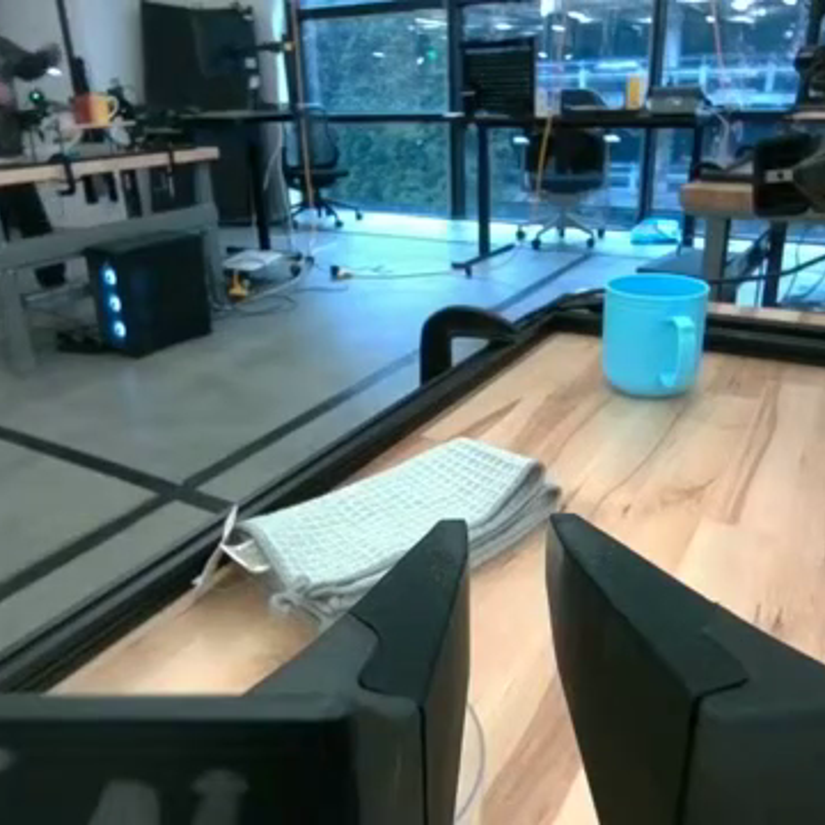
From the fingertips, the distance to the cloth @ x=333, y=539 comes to 30.8cm.
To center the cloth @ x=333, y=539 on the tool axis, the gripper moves 6.7cm left and 14.5cm down.
